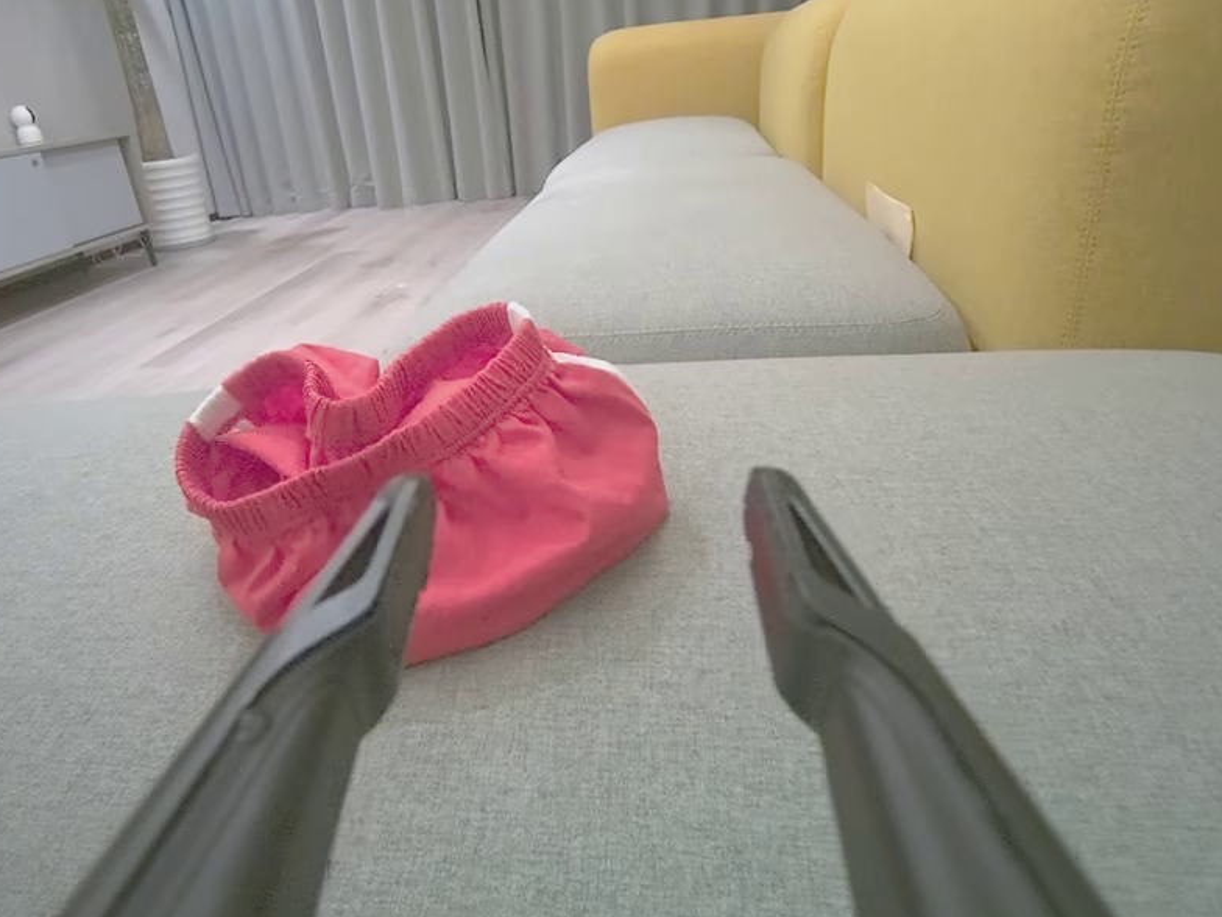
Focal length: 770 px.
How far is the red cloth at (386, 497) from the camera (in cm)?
27.7
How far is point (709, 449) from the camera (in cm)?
37.2
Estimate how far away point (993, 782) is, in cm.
6.1
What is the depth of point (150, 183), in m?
3.139
